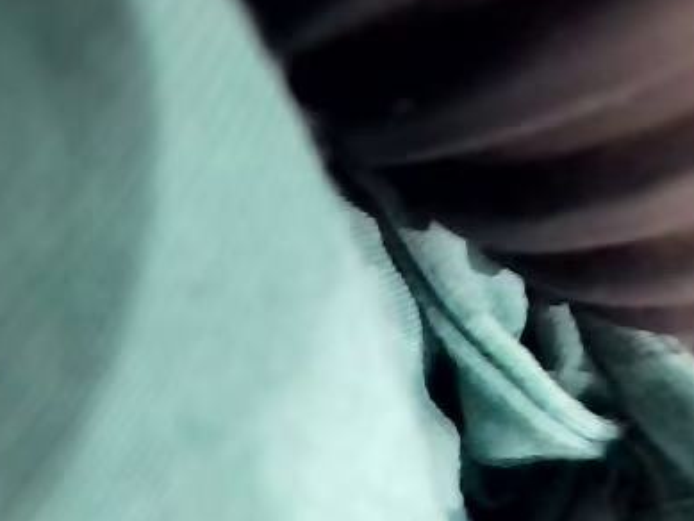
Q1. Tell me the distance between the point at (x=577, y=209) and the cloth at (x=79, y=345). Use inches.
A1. 2.2 in.

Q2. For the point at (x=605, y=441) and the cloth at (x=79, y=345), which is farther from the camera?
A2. The point at (x=605, y=441).

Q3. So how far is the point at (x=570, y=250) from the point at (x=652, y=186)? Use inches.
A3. 0.5 in.

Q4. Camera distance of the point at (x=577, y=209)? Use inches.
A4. 2.6 in.

